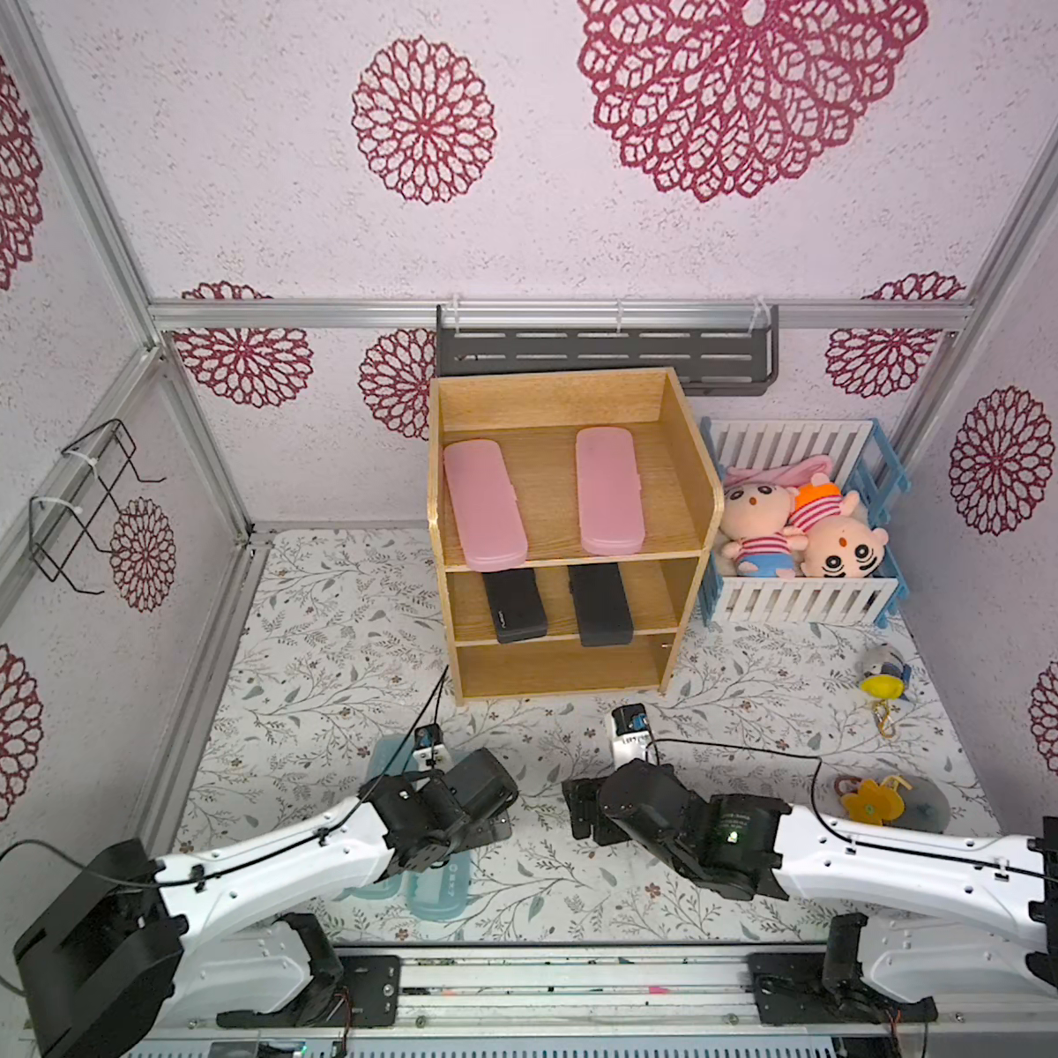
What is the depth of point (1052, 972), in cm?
46.9
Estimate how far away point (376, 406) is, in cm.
109.0
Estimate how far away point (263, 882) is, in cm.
48.0
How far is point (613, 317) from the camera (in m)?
0.946
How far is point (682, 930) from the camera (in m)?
0.801
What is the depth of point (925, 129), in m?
0.794
